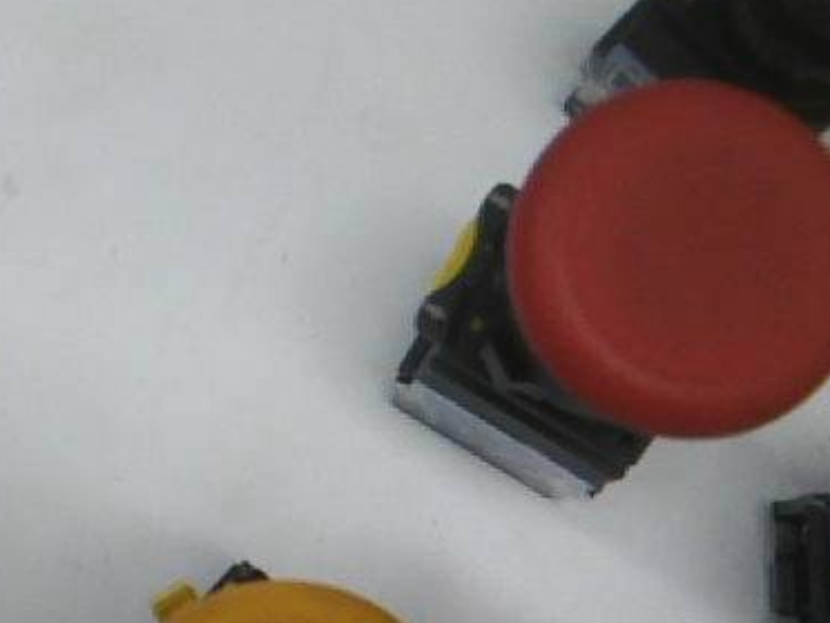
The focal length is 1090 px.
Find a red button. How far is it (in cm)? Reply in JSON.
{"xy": [686, 242], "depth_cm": 11.5}
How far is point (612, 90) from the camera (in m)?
0.180
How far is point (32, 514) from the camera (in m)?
0.182
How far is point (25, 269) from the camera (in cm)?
18.7
